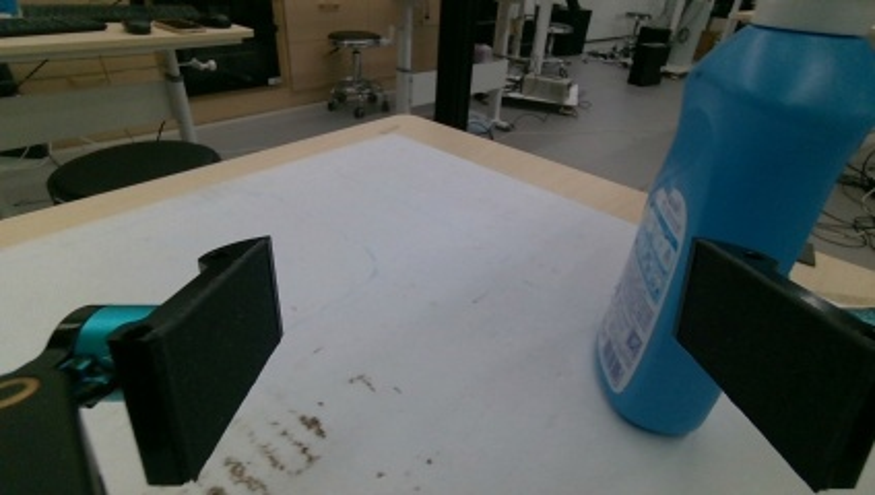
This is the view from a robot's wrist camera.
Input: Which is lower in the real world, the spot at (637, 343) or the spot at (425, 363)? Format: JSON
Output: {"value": "spot at (425, 363)"}
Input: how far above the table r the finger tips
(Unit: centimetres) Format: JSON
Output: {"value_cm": 11.6}
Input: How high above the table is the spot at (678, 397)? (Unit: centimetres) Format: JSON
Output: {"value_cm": 3.0}
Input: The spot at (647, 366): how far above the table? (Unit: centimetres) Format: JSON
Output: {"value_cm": 3.9}
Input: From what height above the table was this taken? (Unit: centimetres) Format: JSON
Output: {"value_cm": 18.2}
